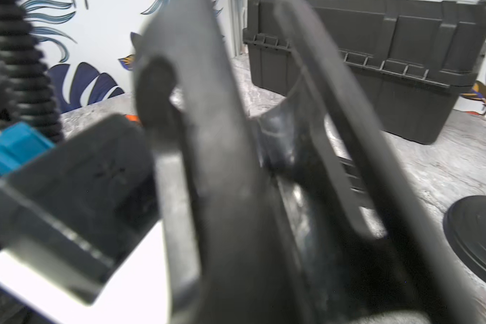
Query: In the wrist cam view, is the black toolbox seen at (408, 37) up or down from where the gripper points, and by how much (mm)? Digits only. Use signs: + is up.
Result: 73
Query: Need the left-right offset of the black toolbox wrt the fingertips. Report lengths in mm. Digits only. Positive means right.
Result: 190
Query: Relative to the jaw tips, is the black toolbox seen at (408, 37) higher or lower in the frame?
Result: higher
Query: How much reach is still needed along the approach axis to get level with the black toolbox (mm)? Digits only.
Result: 306
